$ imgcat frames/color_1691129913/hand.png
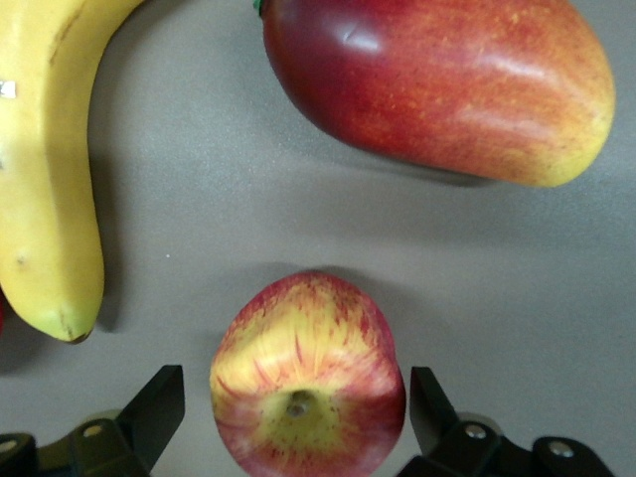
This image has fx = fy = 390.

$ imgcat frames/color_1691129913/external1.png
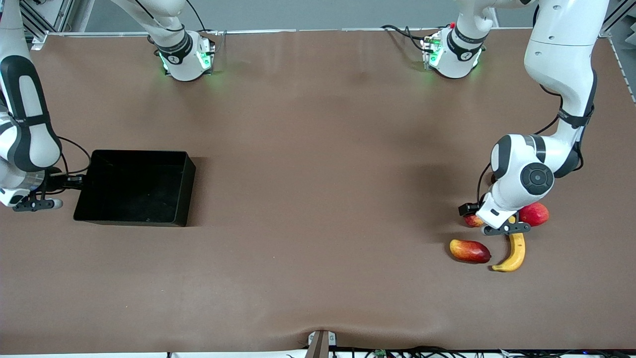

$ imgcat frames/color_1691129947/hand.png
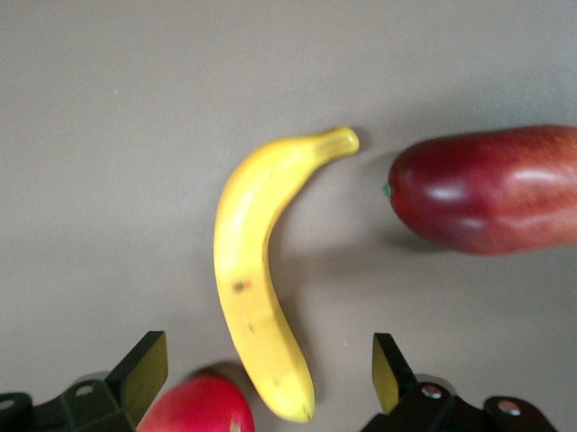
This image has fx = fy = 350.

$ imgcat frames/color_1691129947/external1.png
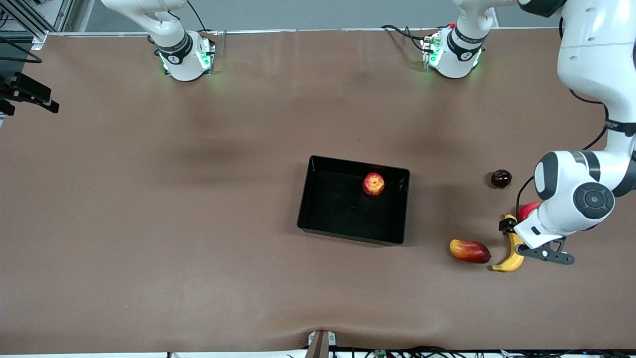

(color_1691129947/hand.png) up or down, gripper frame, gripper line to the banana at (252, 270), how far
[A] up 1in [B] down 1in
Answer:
A
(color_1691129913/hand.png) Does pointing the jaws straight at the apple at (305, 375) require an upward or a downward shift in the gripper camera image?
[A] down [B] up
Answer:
B
